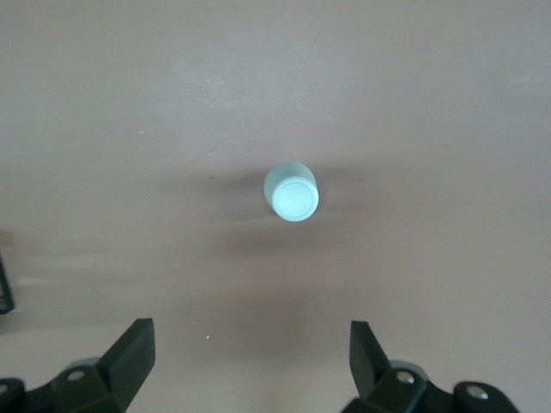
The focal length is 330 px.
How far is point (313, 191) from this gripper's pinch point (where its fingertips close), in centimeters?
25.8

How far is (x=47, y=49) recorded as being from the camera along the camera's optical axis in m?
0.422

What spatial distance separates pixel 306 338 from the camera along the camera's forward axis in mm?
545

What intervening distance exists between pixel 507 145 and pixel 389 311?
309 millimetres

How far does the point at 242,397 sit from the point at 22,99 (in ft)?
1.827

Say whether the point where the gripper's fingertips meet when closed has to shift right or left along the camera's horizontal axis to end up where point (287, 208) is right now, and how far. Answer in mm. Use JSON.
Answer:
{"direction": "right", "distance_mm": 23}

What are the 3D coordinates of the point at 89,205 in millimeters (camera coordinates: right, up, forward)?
(-269, 4, 473)

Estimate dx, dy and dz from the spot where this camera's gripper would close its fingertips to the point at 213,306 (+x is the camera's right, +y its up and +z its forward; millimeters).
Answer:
(-89, -95, 358)

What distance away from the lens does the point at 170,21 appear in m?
0.423

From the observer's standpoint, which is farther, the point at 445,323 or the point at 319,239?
the point at 445,323

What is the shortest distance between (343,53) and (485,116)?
0.226 m

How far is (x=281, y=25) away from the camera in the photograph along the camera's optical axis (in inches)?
17.00

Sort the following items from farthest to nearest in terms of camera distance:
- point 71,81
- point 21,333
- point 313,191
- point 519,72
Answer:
point 21,333, point 519,72, point 71,81, point 313,191

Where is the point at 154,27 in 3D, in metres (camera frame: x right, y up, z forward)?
(-0.158, 0.232, 0.423)

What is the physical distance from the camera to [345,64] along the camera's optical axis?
17.62 inches

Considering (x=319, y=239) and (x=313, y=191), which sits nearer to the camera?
(x=313, y=191)

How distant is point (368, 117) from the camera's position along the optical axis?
466 mm

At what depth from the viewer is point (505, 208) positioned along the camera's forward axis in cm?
51.1

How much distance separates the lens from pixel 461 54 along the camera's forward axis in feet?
1.486

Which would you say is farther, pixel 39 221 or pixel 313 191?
pixel 39 221

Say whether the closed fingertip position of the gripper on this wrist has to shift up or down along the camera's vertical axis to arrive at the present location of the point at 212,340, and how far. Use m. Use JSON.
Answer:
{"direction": "down", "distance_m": 0.154}

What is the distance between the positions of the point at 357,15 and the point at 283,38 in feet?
0.333

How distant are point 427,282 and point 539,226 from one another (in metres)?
0.196

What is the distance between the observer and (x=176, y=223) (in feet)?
1.596

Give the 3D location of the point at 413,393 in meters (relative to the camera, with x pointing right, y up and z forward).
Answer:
(0.040, -0.055, 0.098)

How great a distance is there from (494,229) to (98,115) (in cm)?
60.7

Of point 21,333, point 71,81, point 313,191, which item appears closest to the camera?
point 313,191
